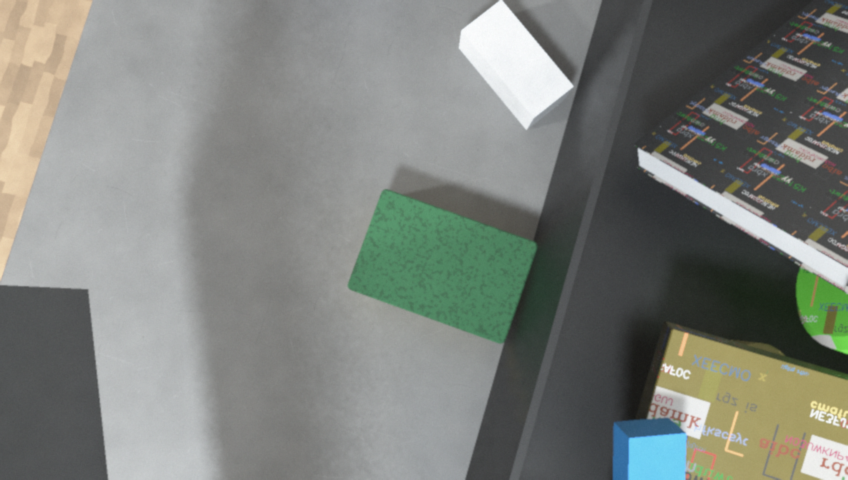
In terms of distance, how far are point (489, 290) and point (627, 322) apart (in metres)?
0.111

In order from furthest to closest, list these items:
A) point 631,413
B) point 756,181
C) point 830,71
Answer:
point 631,413
point 830,71
point 756,181

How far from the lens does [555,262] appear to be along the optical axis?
0.404m

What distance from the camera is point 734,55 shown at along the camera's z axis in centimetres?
54.1

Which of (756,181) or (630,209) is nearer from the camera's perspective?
(756,181)

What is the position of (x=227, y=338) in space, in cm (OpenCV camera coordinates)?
(-14.2, 7.1, 52.5)

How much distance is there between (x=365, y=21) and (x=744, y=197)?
11.74 inches

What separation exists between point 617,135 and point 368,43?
0.197m

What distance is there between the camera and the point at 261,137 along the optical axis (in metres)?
0.538

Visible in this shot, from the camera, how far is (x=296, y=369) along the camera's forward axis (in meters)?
0.523

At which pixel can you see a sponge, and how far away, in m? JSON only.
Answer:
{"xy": [442, 266], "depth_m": 0.489}

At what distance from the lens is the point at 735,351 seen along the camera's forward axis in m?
0.424

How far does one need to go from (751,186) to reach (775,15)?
0.206 metres

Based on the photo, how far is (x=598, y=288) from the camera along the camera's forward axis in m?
0.525

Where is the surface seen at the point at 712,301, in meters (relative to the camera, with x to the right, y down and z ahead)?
(0.208, 0.044, 0.524)

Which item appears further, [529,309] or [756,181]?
[529,309]

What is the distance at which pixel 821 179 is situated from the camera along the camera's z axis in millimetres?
400

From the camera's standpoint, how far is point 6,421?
0.311 meters
